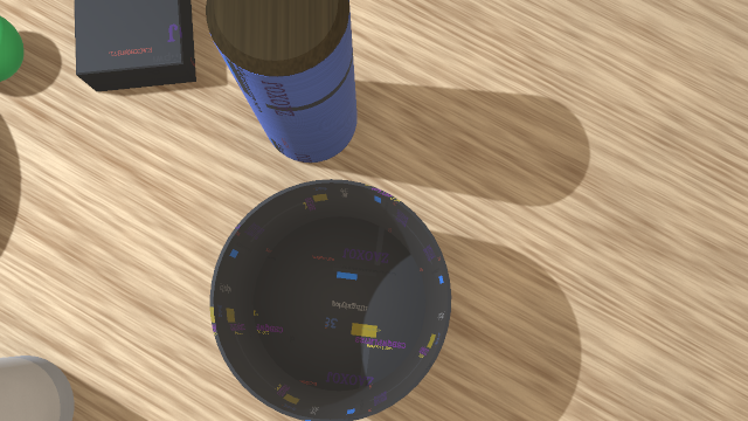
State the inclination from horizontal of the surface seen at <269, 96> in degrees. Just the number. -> 90
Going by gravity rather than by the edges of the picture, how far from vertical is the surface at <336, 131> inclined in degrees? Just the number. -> 0
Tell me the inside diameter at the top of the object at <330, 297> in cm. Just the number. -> 9.9
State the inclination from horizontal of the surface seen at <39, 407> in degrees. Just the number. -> 90
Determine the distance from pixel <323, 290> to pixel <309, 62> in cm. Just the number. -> 14.6
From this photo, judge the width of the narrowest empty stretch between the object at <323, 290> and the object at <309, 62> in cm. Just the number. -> 2.8
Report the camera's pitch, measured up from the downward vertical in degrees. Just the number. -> 10
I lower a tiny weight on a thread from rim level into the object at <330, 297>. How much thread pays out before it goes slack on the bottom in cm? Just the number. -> 7.3
